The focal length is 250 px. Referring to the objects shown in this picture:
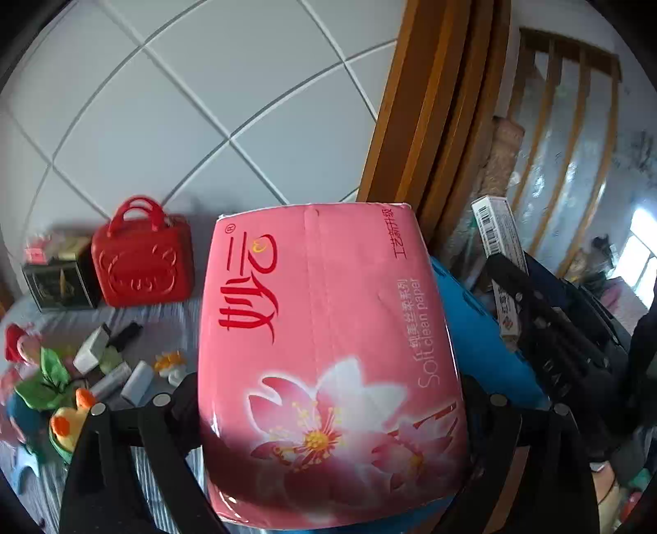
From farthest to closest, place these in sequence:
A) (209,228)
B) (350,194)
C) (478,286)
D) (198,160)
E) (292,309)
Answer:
(478,286), (350,194), (209,228), (198,160), (292,309)

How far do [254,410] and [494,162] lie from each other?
1.293m

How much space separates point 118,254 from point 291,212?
62.5 centimetres

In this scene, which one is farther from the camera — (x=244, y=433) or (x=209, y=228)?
(x=209, y=228)

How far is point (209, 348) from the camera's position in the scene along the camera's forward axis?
7.6 centimetres

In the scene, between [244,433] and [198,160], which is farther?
[198,160]

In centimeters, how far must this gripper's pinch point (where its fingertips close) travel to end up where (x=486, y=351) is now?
39.2

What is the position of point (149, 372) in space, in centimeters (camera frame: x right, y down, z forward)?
(-39.2, 20.8, 42.4)

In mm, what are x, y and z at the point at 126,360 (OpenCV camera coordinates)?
(-492, 204, 447)

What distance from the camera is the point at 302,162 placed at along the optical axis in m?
0.729

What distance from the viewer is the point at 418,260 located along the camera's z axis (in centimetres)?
9.0

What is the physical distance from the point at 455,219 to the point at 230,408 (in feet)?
3.739

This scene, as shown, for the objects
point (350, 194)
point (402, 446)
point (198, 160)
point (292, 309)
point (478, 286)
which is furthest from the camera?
point (478, 286)

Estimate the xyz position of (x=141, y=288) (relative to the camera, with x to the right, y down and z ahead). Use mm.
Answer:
(-499, 31, 542)

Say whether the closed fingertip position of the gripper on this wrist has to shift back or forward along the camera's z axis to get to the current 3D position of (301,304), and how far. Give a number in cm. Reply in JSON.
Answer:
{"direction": "back", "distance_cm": 4.8}

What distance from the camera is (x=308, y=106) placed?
0.621 meters

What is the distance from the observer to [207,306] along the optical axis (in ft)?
0.272

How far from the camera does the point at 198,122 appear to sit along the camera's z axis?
1.711 ft

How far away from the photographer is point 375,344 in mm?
76

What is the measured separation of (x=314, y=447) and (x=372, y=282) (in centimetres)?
5.7

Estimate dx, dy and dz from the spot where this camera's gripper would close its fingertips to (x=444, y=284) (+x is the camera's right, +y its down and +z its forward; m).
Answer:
(0.237, -0.021, 0.346)

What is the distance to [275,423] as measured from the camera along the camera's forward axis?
65 millimetres

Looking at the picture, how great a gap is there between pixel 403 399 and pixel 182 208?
77.5cm

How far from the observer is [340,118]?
68.2cm

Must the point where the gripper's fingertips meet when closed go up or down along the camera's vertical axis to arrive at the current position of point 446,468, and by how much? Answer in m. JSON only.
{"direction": "down", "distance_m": 0.026}

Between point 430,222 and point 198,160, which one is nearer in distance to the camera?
point 198,160

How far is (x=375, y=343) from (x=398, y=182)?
824 millimetres
